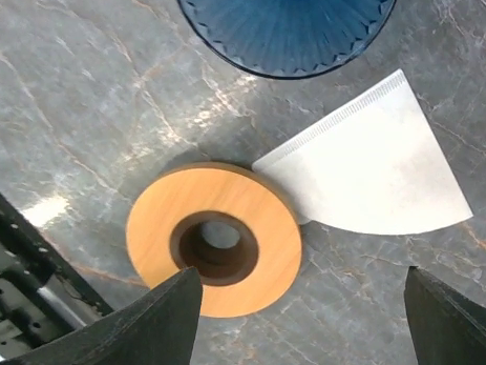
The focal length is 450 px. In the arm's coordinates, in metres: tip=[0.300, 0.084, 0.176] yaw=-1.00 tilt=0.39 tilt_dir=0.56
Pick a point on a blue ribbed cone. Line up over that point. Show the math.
Blue ribbed cone: pixel (286, 23)
Going straight down, the gripper lands at: (302, 131)
Offset right in the image ≈ -0.008 m
Offset up in the image ≈ 0.068 m
Image right, in the arm's axes = (cos(yaw), sin(yaw)) = (cos(-1.00), sin(-1.00)) = (0.540, -0.841)
Image up, in the arm's axes = (-sin(yaw), cos(yaw)) = (0.841, 0.540)
Move = offset right × image right + offset up × image up = -0.008 × (0.540, -0.841) + 0.068 × (0.841, 0.540) = (0.053, 0.043) m
Goal = tip + move = (0.300, 0.084) + (0.053, 0.043) = (0.353, 0.127) m
Distance to move = √(0.053² + 0.043²) = 0.068 m
Already lined up (within 0.02 m)? 0.068 ≥ 0.02, so no
